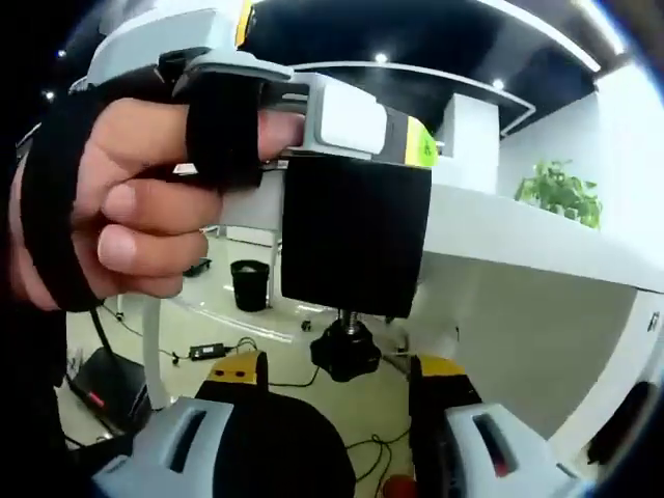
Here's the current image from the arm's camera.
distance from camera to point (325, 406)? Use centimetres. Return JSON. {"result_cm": 70.7}
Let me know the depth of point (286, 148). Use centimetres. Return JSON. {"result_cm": 6.1}
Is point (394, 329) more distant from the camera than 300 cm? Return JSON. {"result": false}
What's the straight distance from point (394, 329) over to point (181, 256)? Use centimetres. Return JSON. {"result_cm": 137.3}
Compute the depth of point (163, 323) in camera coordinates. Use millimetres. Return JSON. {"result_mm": 951}
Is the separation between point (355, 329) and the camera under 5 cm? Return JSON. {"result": false}
